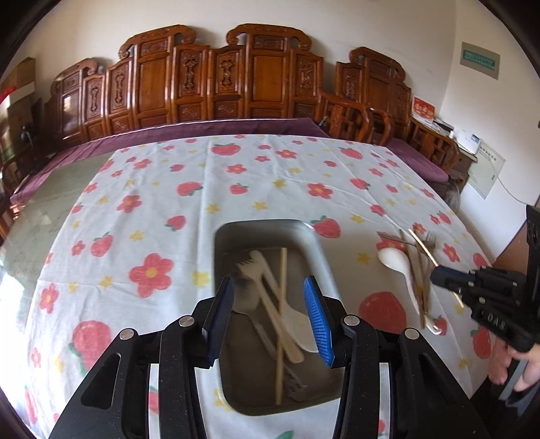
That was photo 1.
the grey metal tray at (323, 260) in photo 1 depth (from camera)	22.7 cm
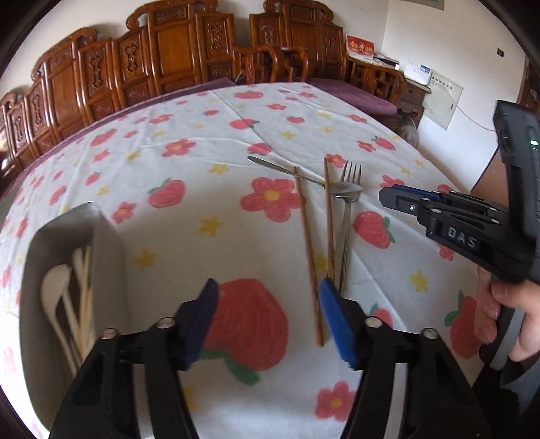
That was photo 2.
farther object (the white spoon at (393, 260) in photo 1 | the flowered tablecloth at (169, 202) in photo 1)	the flowered tablecloth
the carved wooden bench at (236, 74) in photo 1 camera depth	95.6 cm
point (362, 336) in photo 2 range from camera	6.6 cm
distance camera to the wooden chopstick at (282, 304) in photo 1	22.6 cm
